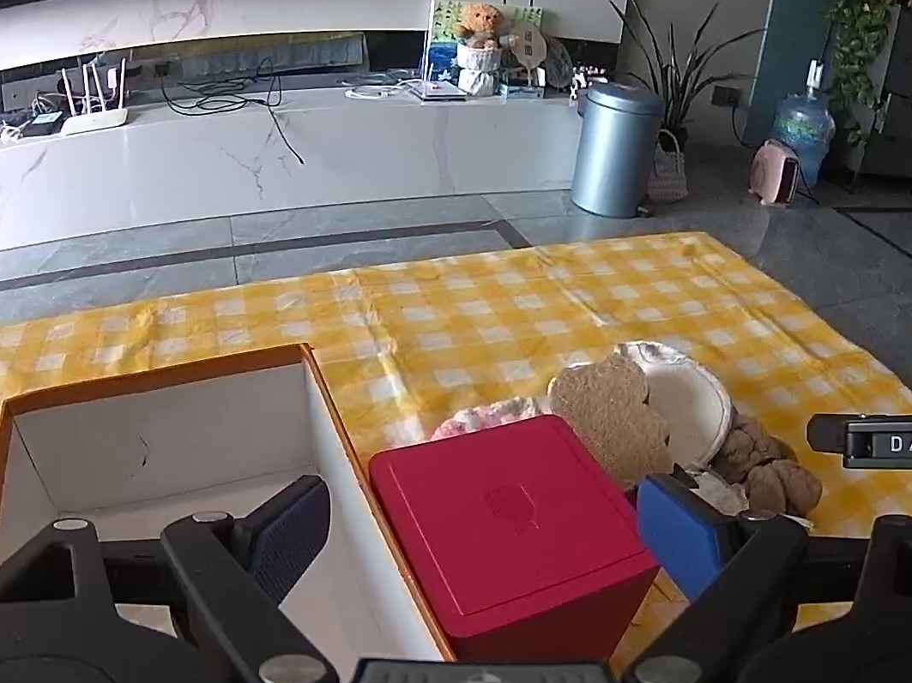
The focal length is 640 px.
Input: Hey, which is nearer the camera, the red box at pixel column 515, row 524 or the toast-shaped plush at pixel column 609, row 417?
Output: Closer: the red box
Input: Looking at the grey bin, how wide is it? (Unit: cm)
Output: Looks like 23.5 cm.
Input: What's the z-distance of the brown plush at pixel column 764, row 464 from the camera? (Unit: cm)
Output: About 46.1 cm.
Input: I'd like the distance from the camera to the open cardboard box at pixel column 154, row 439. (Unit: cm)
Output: Around 38.5 cm.
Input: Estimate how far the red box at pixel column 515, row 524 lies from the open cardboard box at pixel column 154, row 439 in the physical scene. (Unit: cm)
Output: Close to 25.0 cm.
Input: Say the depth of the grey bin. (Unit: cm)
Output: The depth is 188.7 cm.
